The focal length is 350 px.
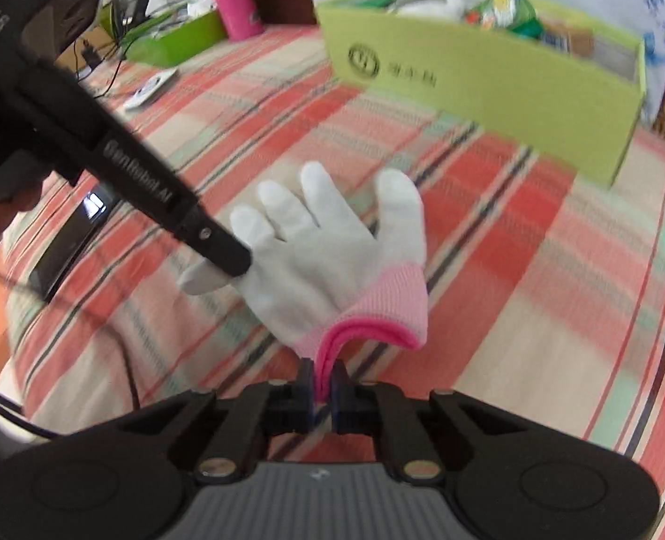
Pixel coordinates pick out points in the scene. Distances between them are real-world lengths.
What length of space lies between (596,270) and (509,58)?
0.470ft

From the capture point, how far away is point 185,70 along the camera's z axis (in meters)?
0.466

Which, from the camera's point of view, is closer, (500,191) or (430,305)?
(430,305)

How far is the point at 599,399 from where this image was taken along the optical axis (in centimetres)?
13.0

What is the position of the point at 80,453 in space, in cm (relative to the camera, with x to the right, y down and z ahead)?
(-5.1, 3.6, 4.9)

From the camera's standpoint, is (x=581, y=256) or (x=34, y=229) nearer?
(x=581, y=256)

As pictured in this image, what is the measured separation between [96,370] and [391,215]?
0.222 meters

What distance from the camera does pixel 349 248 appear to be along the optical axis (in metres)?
0.197

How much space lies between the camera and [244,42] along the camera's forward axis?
48.0 cm

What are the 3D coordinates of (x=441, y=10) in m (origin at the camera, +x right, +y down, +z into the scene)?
(0.088, -0.209, 0.213)

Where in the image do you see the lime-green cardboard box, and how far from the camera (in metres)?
[481,68], 0.197 metres

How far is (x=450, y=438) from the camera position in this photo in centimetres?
7.0

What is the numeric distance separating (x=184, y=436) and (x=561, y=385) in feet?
0.542

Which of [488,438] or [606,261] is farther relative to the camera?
[606,261]

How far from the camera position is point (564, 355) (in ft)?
0.481

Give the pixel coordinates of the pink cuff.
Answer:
(378, 307)

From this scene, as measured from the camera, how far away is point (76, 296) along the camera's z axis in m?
0.240

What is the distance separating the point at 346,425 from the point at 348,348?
3.35 inches

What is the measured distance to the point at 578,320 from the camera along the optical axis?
0.154 metres
